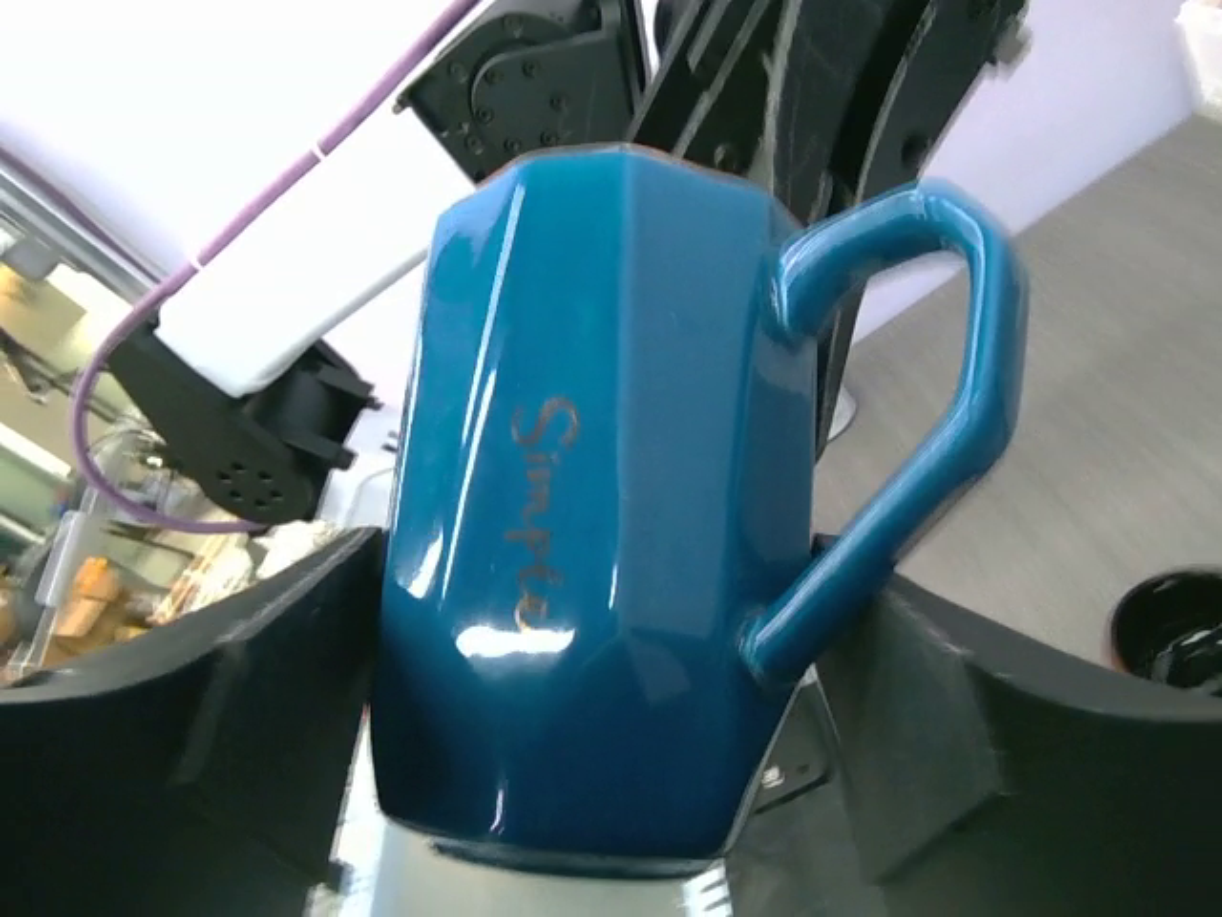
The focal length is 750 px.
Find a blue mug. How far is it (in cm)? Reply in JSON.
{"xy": [592, 516], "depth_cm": 10.7}
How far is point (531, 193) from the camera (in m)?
0.121
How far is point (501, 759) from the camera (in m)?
0.104
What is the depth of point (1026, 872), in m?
0.072
